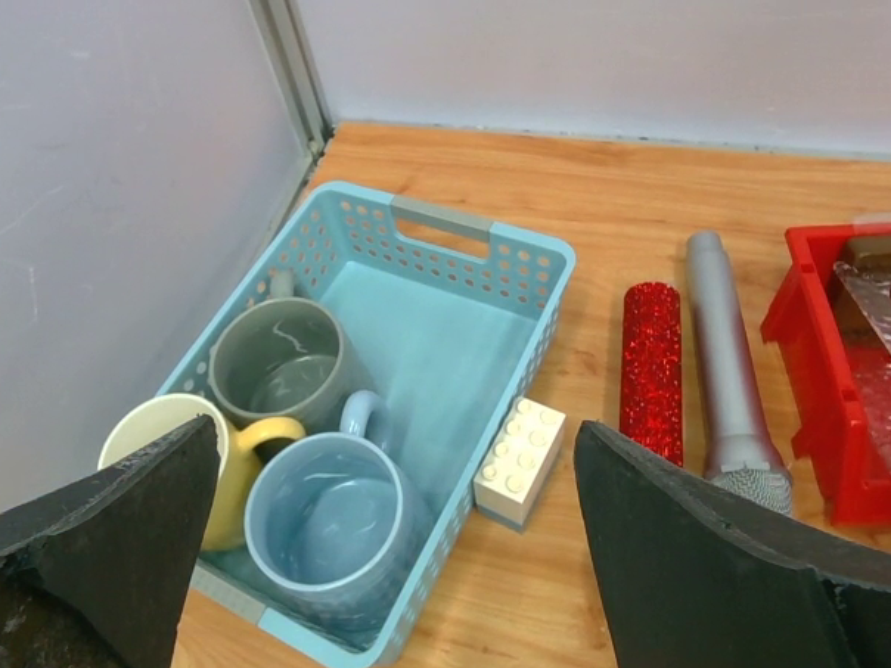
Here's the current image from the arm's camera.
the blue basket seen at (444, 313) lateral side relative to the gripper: Right
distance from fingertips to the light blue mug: 29.5 cm
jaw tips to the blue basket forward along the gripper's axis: 27.1 cm
